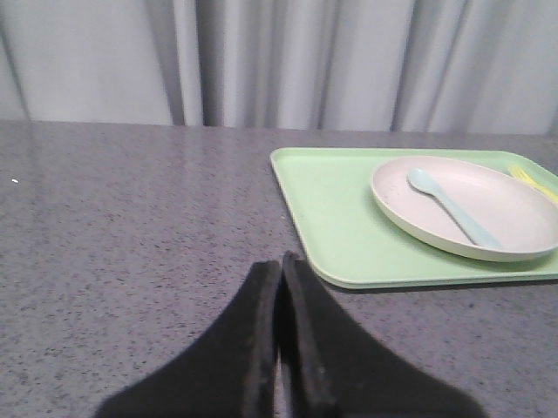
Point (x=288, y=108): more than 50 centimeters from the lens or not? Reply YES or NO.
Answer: YES.
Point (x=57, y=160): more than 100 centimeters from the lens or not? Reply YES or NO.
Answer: NO.
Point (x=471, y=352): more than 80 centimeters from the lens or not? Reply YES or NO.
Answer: NO.
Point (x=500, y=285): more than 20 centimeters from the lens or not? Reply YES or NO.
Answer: YES.
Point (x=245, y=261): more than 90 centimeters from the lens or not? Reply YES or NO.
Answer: NO.
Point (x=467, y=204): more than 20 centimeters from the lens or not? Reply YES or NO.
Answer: YES.
